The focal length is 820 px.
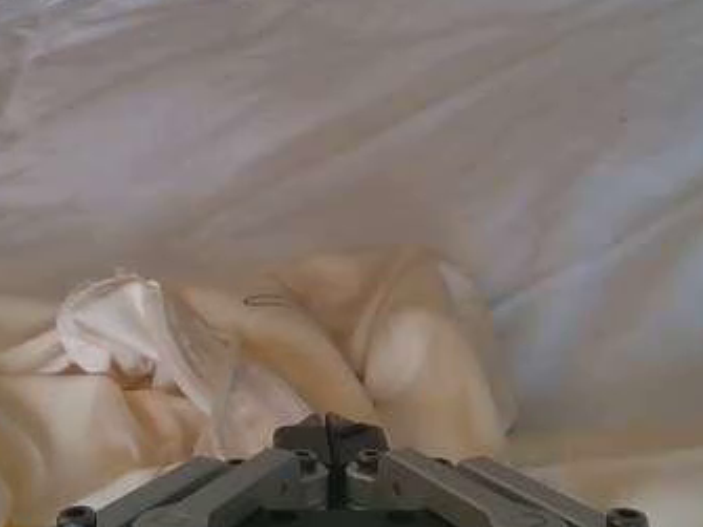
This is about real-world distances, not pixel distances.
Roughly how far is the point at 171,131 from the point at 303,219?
21.6 centimetres

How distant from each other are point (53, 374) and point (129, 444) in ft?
0.190

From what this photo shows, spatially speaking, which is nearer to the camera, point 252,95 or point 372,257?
point 372,257

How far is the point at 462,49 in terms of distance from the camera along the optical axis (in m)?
0.543

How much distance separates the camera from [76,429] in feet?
1.131

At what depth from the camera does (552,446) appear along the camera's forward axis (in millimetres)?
278

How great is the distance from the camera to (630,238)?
346 millimetres

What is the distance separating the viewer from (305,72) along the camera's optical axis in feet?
2.003

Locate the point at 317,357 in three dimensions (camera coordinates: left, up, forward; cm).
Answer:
(1.3, -3.6, 31.3)

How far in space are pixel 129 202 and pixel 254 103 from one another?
12.0cm

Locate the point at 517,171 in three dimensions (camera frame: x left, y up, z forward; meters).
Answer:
(-0.081, 0.045, 0.411)

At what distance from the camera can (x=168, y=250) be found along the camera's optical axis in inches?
18.74

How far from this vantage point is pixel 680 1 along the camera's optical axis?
49.7 cm

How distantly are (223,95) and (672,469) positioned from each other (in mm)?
473

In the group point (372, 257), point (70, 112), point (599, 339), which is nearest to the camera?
point (599, 339)

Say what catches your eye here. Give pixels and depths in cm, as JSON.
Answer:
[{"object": "clothes", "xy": [229, 351], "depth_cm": 30.2}]

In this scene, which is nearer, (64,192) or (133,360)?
(133,360)

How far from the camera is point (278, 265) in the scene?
412mm
